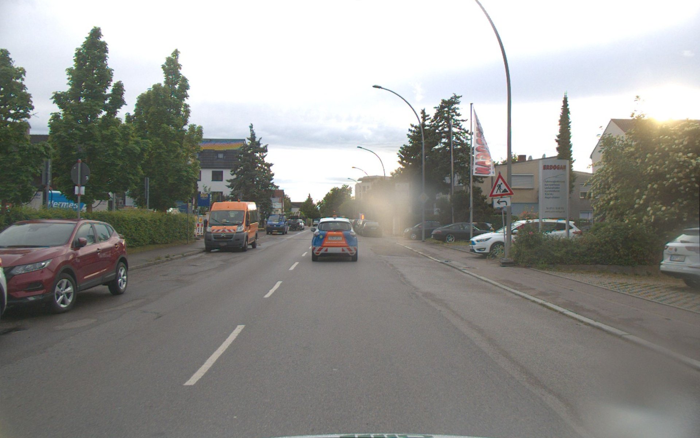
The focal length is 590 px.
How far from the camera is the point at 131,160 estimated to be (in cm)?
2399

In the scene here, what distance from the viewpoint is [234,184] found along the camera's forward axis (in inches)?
2799

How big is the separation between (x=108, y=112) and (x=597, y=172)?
20520 mm

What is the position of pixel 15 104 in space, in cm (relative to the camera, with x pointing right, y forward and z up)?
(-971, 1678, 301)

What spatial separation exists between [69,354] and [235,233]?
22.1 meters

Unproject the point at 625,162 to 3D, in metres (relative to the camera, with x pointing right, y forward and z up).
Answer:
(9.56, 20.89, 1.79)

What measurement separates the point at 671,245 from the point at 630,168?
290 inches

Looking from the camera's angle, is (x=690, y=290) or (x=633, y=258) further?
(x=633, y=258)

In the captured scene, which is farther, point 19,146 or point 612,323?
point 19,146

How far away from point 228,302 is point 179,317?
1.80 meters

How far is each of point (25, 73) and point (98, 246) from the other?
27.5 ft

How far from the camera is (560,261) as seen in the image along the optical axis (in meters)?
18.6

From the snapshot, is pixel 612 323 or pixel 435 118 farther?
pixel 435 118

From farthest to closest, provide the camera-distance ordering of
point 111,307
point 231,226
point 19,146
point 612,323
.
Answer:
1. point 231,226
2. point 19,146
3. point 111,307
4. point 612,323

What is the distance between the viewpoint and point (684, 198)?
62.3ft

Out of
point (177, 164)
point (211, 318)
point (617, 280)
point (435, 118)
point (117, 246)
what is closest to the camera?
point (211, 318)

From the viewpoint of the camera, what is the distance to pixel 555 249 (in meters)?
18.7

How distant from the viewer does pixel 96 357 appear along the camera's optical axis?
6.72m

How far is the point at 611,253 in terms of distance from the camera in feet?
61.4

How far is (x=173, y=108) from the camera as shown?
111ft

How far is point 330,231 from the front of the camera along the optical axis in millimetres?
21016

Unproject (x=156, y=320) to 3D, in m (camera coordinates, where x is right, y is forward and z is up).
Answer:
(-3.15, 9.31, -1.58)

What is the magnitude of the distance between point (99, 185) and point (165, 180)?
9.43 meters
